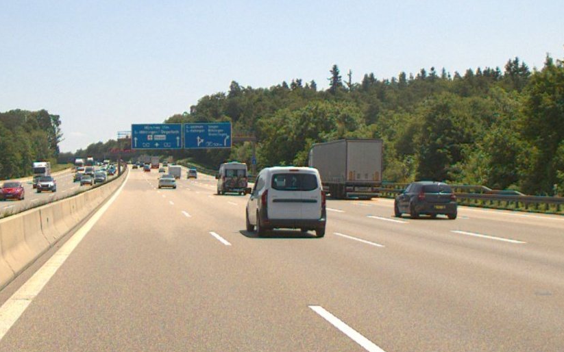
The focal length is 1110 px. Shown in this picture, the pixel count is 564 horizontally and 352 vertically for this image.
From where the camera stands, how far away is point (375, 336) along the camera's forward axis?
11.0 meters

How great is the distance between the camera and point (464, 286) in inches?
651

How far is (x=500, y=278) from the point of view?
17775 mm

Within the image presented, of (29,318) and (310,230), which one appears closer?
(29,318)

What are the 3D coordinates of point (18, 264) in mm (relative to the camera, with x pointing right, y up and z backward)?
(-4082, -1302, -16823)

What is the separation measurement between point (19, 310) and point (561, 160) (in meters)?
58.6

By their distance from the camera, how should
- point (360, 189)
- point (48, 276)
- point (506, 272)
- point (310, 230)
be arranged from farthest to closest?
point (360, 189)
point (310, 230)
point (506, 272)
point (48, 276)

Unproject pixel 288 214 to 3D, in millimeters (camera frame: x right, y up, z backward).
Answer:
(135, -907, -28032)

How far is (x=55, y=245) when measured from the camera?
2387cm

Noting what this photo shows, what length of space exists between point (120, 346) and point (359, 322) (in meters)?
3.12

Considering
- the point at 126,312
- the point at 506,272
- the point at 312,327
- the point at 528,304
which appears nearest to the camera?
the point at 312,327

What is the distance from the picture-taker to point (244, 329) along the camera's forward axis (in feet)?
36.9

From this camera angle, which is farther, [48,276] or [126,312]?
[48,276]

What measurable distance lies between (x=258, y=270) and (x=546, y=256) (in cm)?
724

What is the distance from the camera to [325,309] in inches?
524

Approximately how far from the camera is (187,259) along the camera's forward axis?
20.7m

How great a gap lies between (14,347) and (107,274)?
725 centimetres

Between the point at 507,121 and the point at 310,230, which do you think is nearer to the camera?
the point at 310,230

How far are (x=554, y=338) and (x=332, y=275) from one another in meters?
6.81

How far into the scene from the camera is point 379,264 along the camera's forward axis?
20290 mm

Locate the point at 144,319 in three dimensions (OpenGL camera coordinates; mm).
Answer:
(-1482, -1483, -11914)

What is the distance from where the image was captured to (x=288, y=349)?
10122 mm

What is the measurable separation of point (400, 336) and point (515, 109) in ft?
230
